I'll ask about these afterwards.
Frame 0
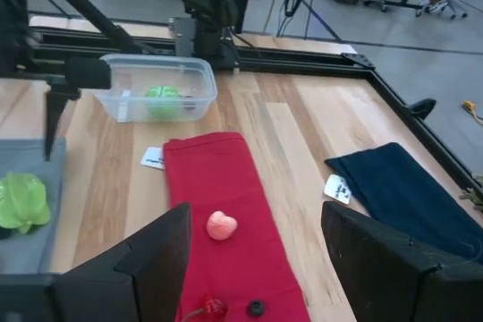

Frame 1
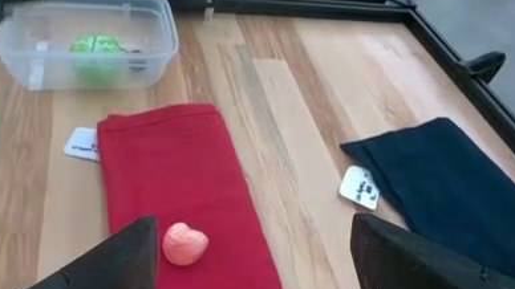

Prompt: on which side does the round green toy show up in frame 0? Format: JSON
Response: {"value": "left"}

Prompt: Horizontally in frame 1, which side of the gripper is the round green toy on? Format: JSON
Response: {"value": "left"}

